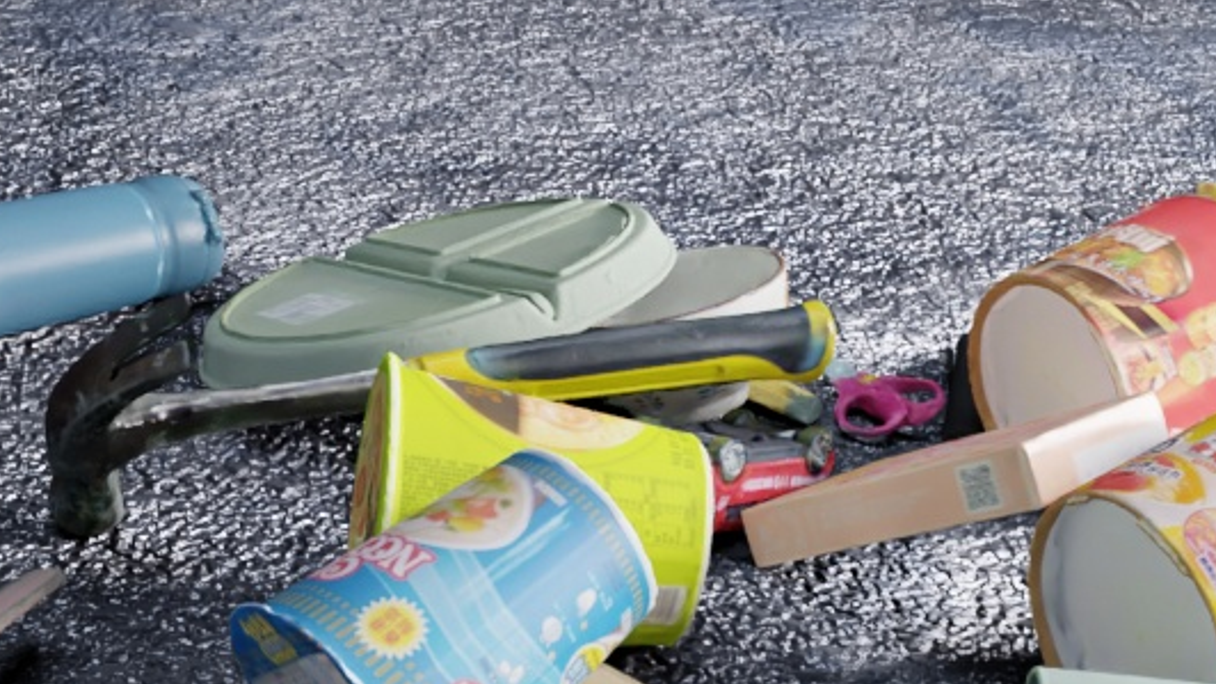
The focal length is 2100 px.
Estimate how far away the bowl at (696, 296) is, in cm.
96.6
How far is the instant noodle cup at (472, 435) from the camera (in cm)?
77.4
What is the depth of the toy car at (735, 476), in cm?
88.2
